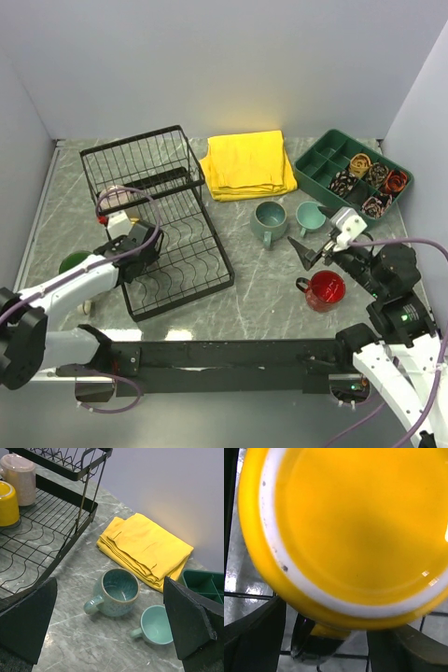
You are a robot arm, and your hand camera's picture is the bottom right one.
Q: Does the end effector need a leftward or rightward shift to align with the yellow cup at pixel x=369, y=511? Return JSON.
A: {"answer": "right"}
